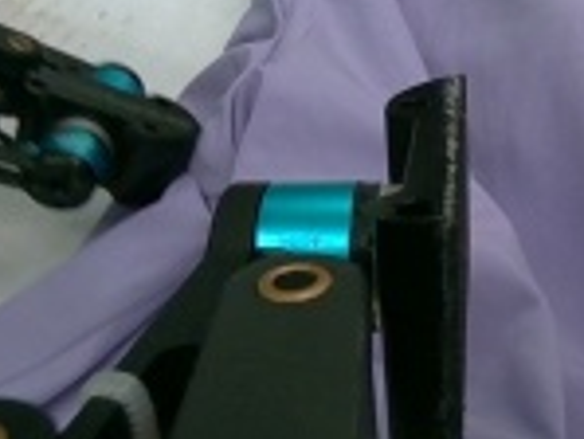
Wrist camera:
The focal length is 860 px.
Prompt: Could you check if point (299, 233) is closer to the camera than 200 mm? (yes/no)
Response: yes

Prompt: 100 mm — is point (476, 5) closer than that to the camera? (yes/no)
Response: no

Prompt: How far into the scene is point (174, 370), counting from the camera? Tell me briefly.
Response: 79 mm from the camera.

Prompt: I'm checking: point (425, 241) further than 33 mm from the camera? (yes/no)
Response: yes

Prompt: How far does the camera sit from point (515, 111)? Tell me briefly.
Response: 215 mm, roughly.

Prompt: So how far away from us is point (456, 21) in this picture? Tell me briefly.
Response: Its depth is about 243 mm.

